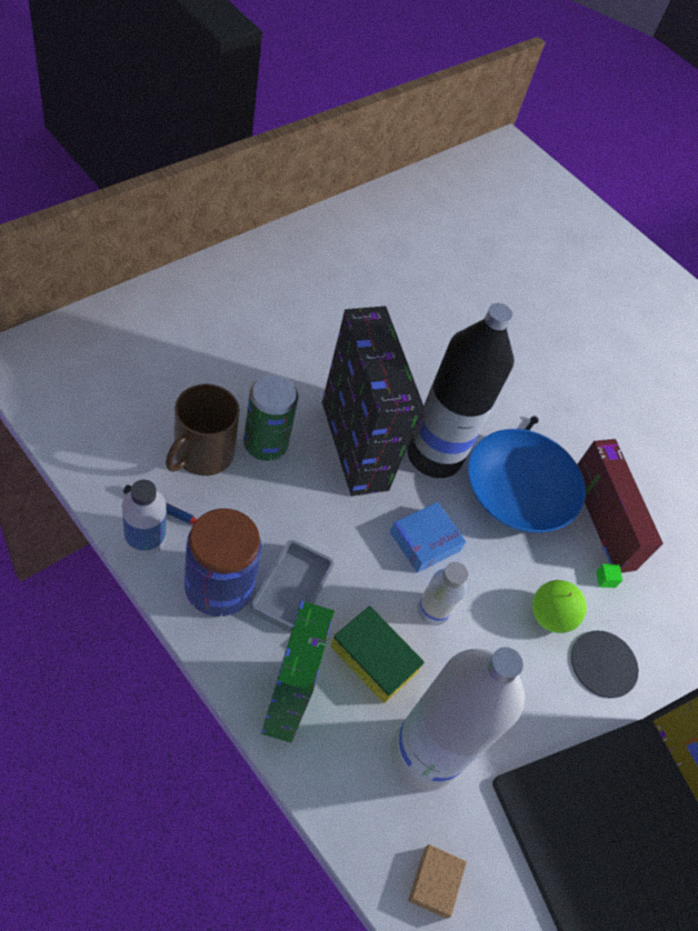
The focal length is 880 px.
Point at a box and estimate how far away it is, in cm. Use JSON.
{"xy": [427, 536], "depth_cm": 120.8}
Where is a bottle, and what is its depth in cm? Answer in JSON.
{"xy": [463, 395], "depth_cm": 113.9}
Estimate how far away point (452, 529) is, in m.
1.22
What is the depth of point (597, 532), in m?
1.29
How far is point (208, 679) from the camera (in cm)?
107.6
